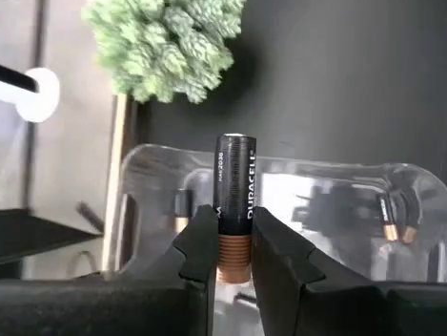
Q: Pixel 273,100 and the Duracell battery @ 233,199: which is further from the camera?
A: I'd go with pixel 273,100.
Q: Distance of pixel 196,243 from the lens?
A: 7.4cm or so.
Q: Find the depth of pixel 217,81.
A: 31.0cm, roughly.
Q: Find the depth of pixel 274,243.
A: Approximately 7.7cm.
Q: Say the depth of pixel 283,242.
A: It's about 7.7cm away.
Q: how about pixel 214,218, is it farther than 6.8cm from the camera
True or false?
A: true
